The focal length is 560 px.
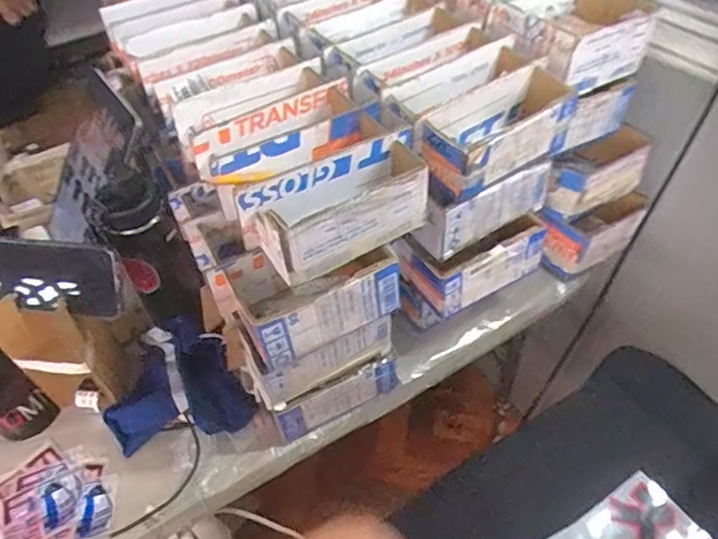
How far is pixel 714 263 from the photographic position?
701mm

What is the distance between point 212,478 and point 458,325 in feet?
1.21

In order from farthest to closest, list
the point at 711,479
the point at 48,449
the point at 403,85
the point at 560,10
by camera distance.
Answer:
the point at 560,10 → the point at 48,449 → the point at 403,85 → the point at 711,479

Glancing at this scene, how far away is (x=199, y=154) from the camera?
589mm

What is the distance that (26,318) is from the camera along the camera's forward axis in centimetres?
61.6

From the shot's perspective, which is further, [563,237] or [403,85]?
[563,237]

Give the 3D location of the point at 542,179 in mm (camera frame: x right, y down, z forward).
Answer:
(210, -104, 641)

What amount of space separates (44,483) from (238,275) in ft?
1.19

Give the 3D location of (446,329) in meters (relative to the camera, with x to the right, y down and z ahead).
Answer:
(0.119, 0.082, 0.765)

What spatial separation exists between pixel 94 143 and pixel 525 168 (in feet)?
1.77

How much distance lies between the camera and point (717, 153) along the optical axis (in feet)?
2.29

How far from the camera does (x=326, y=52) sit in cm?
65.9

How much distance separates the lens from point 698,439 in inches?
19.39

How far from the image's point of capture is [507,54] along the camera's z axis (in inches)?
25.45

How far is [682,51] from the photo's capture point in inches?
27.39

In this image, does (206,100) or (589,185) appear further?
(589,185)

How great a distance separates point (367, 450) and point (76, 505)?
99.6 centimetres

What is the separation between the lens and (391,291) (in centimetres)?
55.9

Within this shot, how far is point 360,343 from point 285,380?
0.295ft

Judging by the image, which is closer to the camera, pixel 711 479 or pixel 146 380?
pixel 711 479

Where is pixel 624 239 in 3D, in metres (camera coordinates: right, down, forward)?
(0.377, -0.042, 0.793)

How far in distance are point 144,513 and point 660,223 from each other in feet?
2.44

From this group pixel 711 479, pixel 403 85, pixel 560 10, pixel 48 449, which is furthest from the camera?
pixel 560 10
